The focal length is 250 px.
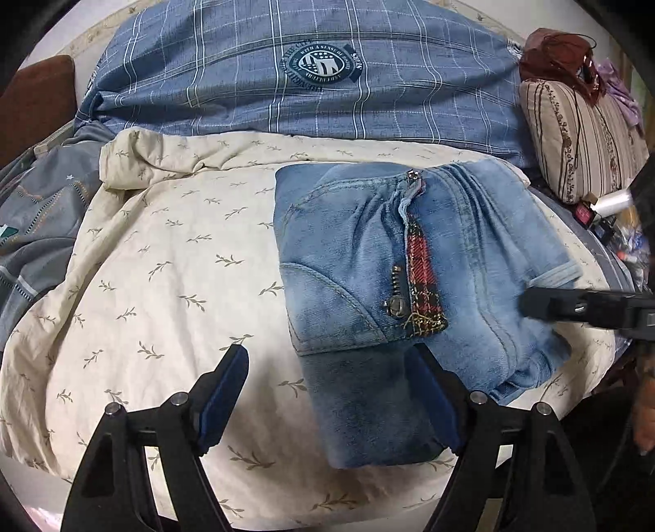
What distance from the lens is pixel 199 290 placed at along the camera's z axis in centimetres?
18.2

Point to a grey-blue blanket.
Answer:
[37, 213]

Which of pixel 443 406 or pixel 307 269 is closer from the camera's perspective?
pixel 443 406

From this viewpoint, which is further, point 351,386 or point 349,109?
point 349,109

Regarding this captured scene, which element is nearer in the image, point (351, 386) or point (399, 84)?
point (351, 386)

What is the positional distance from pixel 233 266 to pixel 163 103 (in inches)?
15.18

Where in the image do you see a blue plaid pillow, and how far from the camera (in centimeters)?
(307,69), 33.4 centimeters

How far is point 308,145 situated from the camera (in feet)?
1.246

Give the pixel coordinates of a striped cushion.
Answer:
(581, 135)

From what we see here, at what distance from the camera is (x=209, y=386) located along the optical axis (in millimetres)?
78

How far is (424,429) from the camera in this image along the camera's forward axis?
0.097 m

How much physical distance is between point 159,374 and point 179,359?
0.019 m

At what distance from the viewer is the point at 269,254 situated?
211 mm

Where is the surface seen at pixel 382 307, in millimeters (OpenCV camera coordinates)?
(29, 13, 126)

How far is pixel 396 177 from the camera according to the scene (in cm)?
16.2

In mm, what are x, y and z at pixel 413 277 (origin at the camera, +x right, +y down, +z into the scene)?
(47, -2, 129)

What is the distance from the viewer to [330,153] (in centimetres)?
35.8

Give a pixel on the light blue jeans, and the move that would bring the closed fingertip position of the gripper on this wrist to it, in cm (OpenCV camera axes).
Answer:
[392, 286], offset (3.5, -3.2, -0.1)

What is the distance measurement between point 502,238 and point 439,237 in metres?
0.047

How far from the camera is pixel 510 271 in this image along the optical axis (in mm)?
128

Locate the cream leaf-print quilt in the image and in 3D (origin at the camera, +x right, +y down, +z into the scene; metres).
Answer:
(163,286), at (-0.137, 0.005, 0.180)

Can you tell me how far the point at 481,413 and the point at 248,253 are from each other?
201 millimetres
